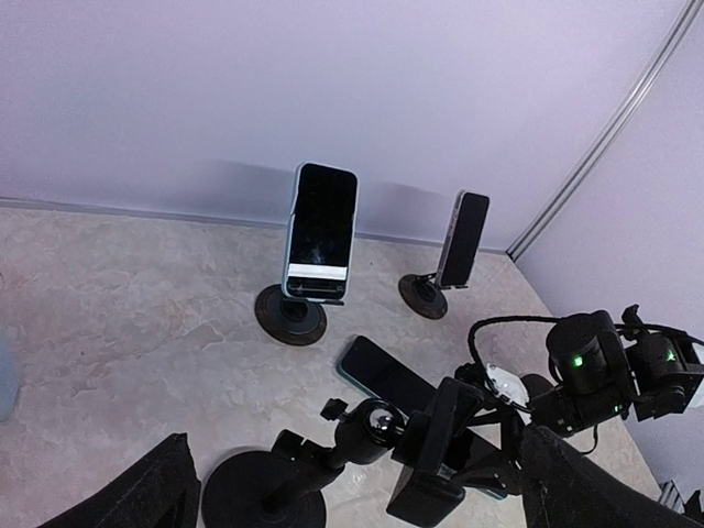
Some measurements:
**Question:** The clamp stand at (x=294, y=321): still ahead of the fingertips after they advance 430 millimeters in the direction they face?
**Answer:** No

**Question:** Left of the end effector or right of it, where's the clamp stand at (x=294, y=321)?
**Answer:** Left

**Question:** What's the range from the camera to the black phone at (x=321, y=224), in mm?
**Answer:** 418 millimeters

